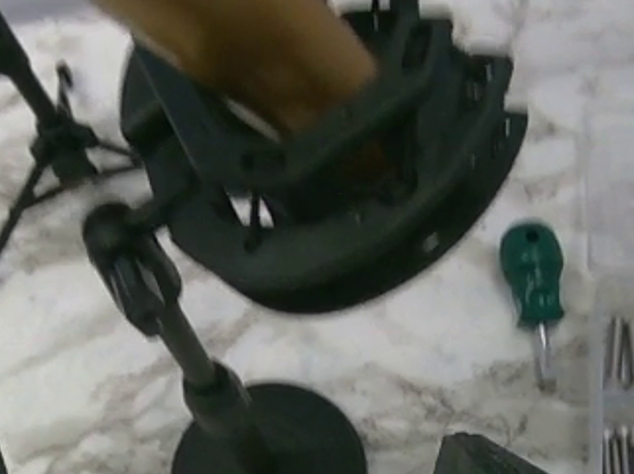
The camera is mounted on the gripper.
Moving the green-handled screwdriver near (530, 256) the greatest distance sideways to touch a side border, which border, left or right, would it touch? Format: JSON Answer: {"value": "left"}
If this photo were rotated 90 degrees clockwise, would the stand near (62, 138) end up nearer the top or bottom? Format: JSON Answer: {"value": "top"}
